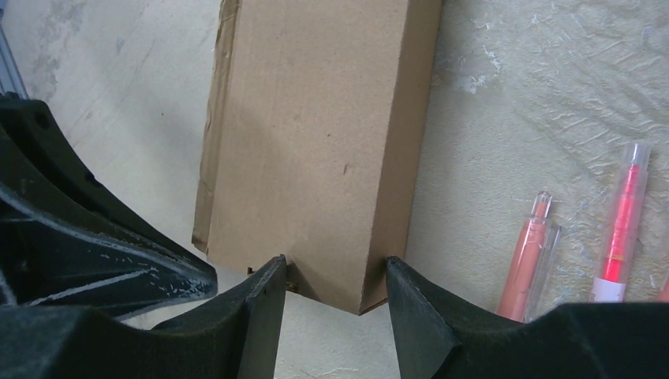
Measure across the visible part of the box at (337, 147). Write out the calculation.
Actual size ≈ 11.2 cm
Endpoints: (208, 128), (417, 160)
Size in the image = √((417 - 208)² + (160 - 128)²) = 211 px
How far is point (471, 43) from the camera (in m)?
0.17
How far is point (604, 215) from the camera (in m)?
0.14
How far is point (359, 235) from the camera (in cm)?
13.8
